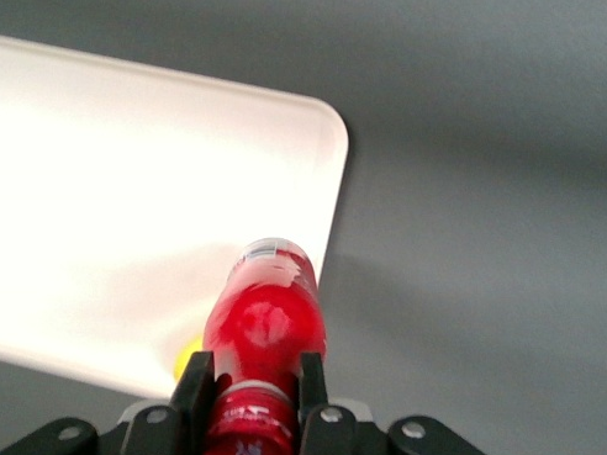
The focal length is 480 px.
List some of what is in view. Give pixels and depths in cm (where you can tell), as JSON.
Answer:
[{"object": "fruit", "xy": [184, 354]}, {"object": "bottle", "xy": [258, 344], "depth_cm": 15.3}]

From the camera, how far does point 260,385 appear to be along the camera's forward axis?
0.427ft

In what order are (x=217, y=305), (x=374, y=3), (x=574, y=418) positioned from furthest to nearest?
1. (x=574, y=418)
2. (x=374, y=3)
3. (x=217, y=305)

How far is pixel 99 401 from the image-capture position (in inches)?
15.80

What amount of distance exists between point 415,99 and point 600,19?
5.94 inches

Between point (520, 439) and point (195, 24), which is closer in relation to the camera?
point (195, 24)

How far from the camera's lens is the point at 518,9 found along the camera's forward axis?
36.7 centimetres

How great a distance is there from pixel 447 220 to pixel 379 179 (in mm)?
63

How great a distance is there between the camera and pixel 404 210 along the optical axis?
0.38 m

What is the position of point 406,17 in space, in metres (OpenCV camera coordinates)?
(0.080, -0.164, 0.369)

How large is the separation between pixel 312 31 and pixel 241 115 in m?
0.09

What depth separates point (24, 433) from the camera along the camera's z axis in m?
0.41

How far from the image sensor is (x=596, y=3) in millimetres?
366

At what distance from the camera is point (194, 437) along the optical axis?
0.12m

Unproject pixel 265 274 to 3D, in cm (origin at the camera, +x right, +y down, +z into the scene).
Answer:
(-1.6, 2.0, 20.2)

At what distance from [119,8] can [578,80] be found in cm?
36.6

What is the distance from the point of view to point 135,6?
372 millimetres

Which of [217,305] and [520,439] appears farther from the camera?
[520,439]
